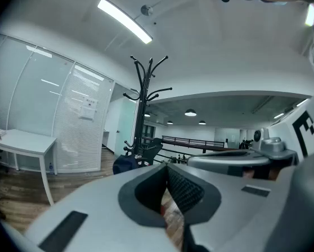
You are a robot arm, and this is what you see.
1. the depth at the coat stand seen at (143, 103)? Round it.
0.5 m
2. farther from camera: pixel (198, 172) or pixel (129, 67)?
pixel (129, 67)
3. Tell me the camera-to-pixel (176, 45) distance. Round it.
1.5 m
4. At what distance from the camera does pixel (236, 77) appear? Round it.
1.1 m
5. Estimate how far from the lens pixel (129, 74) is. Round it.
2.4 m
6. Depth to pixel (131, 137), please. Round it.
2.6 m
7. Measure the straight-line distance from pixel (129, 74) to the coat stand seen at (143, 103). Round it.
2.4 m
